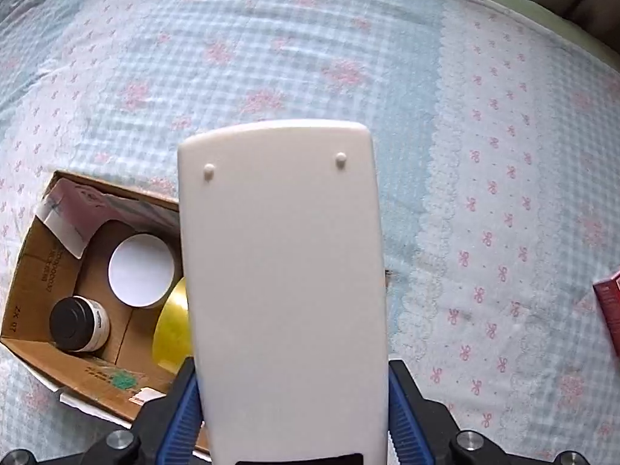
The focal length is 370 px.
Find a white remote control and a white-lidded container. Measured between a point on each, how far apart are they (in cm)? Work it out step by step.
White remote control: pixel (285, 320), depth ≈ 9.8 cm
White-lidded container: pixel (142, 269), depth ≈ 33.2 cm
Difference in the image plane ≈ 14.1 cm
Depth difference = 33.2 − 9.8 = 23.4 cm
Distance = √(difference in the image plane² + depth difference²) = √(14.1² + 23.4²) = 27.3 cm
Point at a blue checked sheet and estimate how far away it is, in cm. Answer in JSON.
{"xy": [291, 61], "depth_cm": 41.0}
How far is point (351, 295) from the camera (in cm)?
9.8
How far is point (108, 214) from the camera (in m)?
0.363
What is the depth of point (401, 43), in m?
0.410
